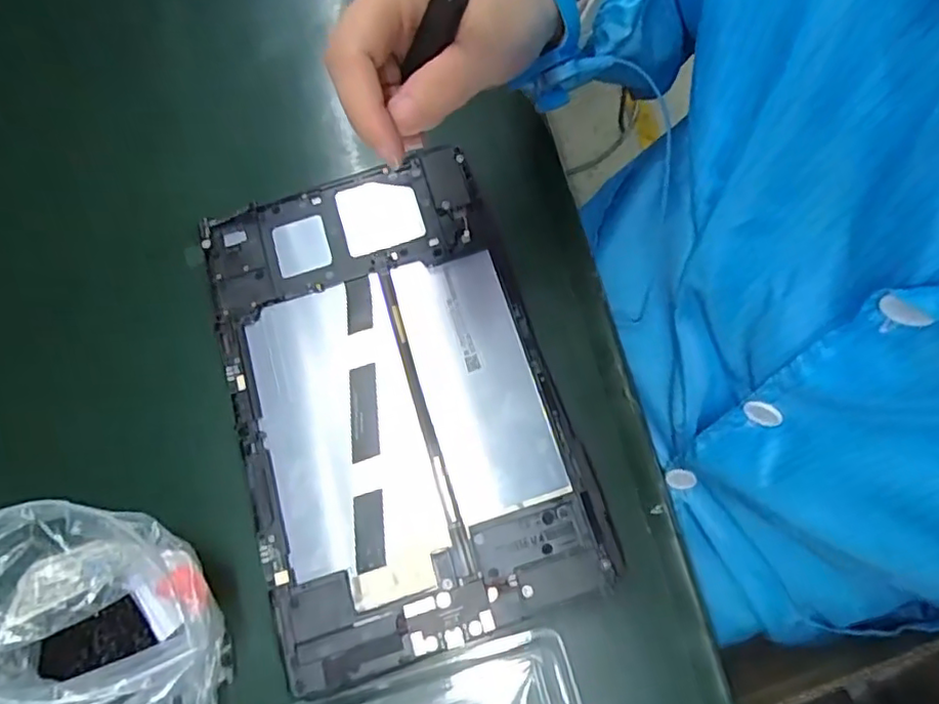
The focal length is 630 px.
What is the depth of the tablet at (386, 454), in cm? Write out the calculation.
Endpoints: (316, 187), (456, 648)
Real span ≈ 23.8 cm
Span in the image = √((456 - 316)² + (648 - 187)²) = 482 px
Distance = focal length × real span / span in the image = 630 × 23.8 / 482 = 31.1 cm
